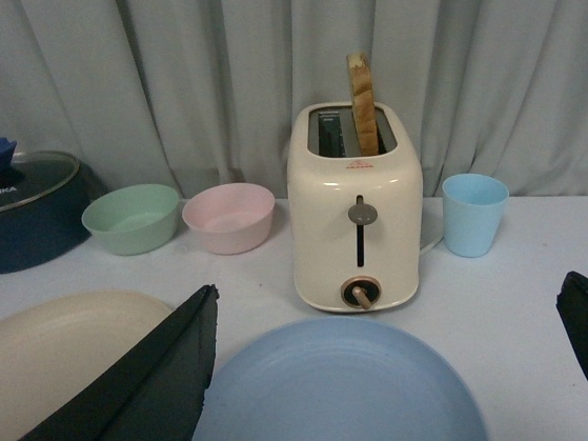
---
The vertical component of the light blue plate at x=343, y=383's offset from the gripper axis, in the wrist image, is 25.0 cm down.
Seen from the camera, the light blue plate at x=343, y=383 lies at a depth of 35.8 cm.
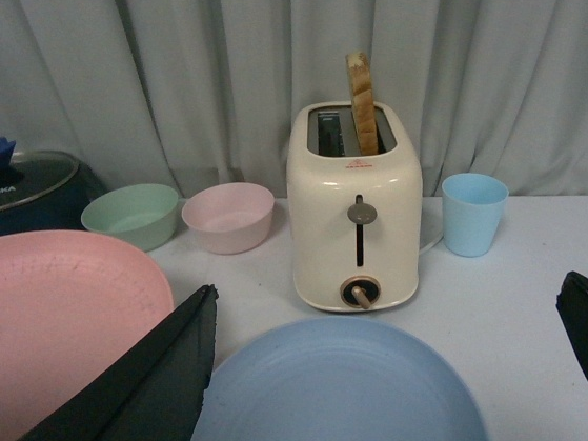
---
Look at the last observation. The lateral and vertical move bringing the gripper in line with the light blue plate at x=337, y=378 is 0.8 cm left and 25.0 cm down.
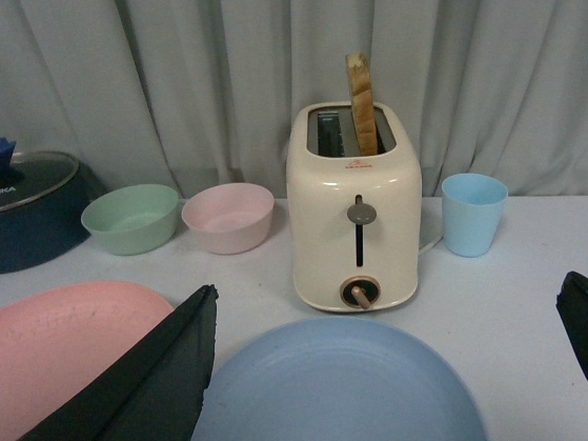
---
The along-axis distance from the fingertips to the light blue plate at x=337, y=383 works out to 15.3 cm.
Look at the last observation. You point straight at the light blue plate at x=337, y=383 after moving 0.8 cm left and 25.1 cm down.
